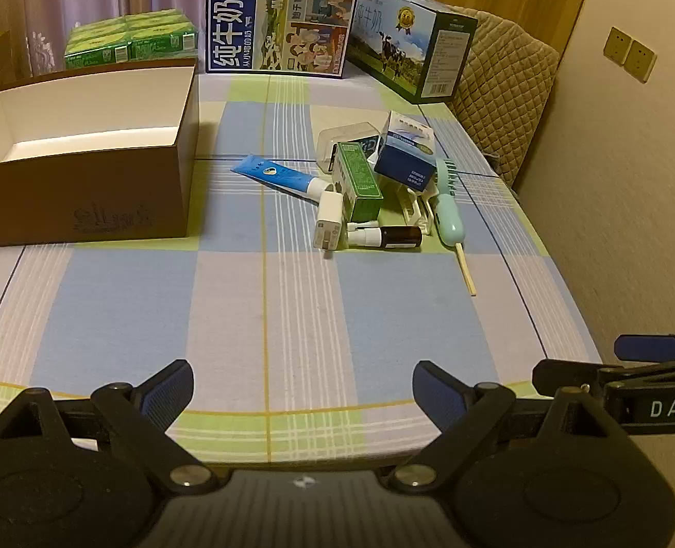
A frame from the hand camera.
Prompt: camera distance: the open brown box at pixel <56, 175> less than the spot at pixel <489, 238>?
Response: Yes

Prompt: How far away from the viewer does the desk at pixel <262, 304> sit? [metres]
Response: That's 0.359 m.

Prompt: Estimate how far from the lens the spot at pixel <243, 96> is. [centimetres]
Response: Roughly 61.6 cm.

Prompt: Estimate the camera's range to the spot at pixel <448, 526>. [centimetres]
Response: Roughly 4.8 cm.

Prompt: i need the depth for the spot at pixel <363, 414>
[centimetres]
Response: That's 30.7 cm.

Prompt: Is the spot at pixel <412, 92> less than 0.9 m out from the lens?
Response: Yes

